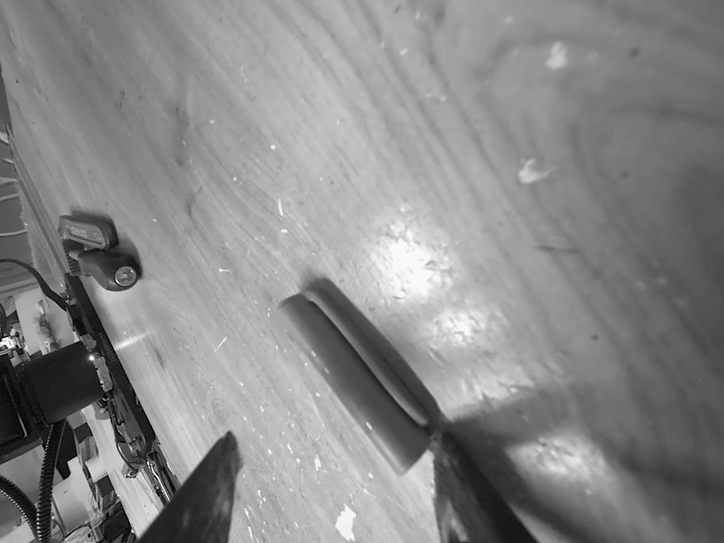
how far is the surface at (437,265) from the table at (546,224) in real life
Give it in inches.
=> 1.0 in.
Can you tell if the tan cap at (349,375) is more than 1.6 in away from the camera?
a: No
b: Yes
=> b
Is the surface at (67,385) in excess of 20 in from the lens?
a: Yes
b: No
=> b
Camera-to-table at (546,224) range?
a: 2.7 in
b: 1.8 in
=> a
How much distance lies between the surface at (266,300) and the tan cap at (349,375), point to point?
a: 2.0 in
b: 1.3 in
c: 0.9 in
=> a
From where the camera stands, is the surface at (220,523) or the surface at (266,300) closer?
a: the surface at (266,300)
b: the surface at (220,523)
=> b
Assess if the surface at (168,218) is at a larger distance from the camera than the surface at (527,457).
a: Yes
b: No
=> a
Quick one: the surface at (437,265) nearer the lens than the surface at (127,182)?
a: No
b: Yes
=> b
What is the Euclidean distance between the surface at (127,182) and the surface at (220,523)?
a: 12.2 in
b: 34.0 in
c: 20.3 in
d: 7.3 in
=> d
